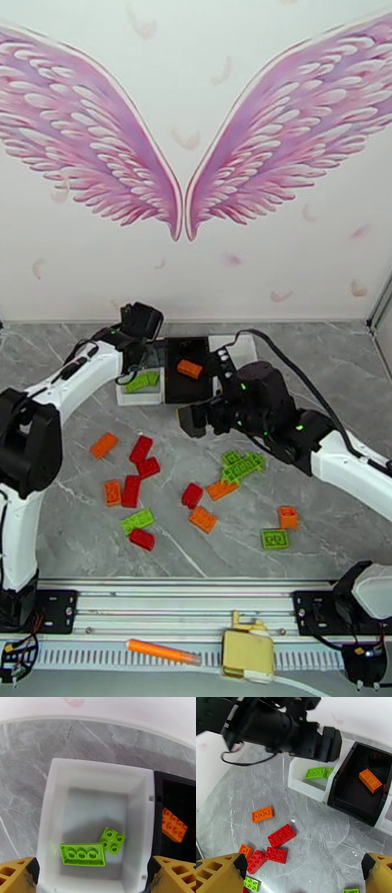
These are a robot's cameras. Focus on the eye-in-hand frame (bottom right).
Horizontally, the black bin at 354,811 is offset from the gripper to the right.
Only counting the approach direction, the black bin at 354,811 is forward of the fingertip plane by 17.0 centimetres.
